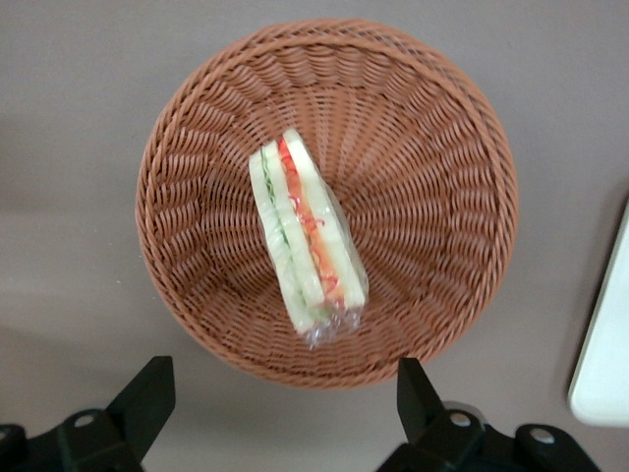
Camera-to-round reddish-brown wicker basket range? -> 0.327 m
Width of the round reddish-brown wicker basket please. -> 0.287 m
